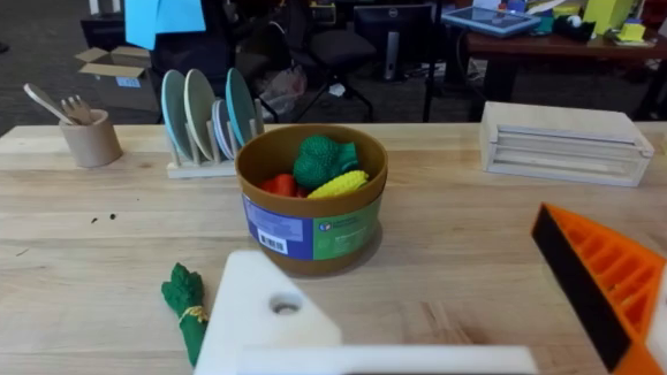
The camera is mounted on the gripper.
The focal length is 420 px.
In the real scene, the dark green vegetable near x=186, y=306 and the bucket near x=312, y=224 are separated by 123 mm, point to point.
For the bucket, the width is 120 mm.
